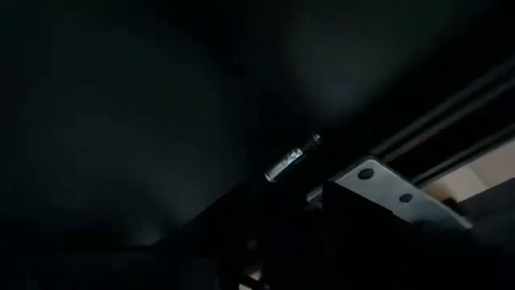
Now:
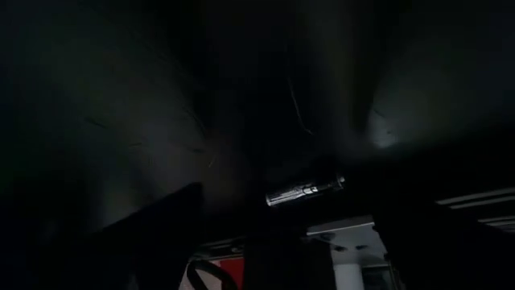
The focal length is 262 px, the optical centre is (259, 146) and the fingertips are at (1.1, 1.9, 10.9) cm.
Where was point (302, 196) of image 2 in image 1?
[292, 162]
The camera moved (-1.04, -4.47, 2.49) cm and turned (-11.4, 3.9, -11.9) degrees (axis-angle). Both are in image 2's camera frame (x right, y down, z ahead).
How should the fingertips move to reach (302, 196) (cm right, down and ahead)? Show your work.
Match in image 1: (292, 162)
Lens distortion: small
Corrected for the turn = (292, 162) rotated by (11.4, -3.9, 11.9) degrees = (276, 115)
Parallax in y = 115 - 196 = -81 px
Pixels from centre = 115 - 146 = -31 px
Depth = (focal length × move down - pixels from centre × move ahead) / parallax = (262 × (-4.47) - (-31) × 2.49) / (-81) = (-1171.14 - (-77.19)) / (-81) = -1093.95 / (-81) = 13.5 cm
Right of the camera = (x - centre x) × depth / focal length = (302 - 259) × 13.5 / 262 = 2.2 cm
Down from the camera = (y - centre y) × depth / focal length = (196 - 146) × 13.5 / 262 = 2.6 cm
Offset = (right, down, depth) - fingertips = (2.2, 2.6, 13.5) - (1.1, 1.9, 10.9) = (1.1, 0.7, 2.6) cm
Would the fingertips close on that exact spot? no
